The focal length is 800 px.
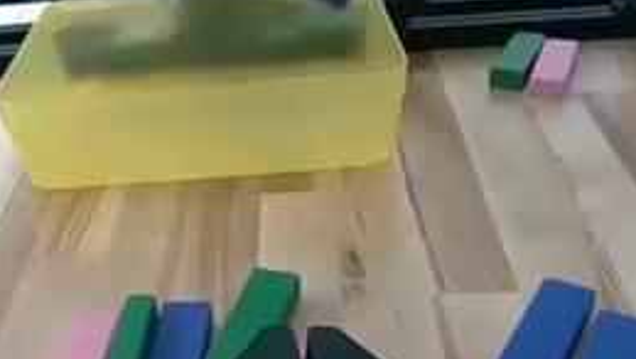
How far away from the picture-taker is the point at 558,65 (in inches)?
24.06

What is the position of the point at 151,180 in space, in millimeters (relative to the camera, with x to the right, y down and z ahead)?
(-108, 1, 503)

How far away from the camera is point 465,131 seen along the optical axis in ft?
1.81

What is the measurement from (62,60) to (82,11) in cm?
4.2

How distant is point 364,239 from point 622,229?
0.14 m

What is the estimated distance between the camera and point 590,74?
0.62 meters

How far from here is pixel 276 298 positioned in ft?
1.27

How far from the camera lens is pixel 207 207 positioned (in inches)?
19.02

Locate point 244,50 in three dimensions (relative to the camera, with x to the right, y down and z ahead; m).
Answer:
(-0.059, -0.101, 0.632)

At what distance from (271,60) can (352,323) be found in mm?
294

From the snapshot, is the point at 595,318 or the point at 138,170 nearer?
the point at 595,318

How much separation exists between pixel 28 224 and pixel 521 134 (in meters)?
0.33

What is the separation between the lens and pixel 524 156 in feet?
1.72

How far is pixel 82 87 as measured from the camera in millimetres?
631

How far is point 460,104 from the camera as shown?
1.935 ft

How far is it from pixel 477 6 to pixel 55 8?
355 mm

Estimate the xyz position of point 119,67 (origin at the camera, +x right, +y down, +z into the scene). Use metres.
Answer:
(-0.161, -0.090, 0.635)

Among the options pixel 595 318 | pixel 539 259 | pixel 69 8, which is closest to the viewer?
pixel 595 318

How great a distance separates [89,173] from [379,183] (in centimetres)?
18.2

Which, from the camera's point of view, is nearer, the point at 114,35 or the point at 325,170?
the point at 325,170

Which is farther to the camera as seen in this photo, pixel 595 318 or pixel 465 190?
pixel 465 190

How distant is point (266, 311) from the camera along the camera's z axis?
380 millimetres

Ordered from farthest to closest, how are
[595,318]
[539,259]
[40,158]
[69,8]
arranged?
[69,8]
[40,158]
[539,259]
[595,318]
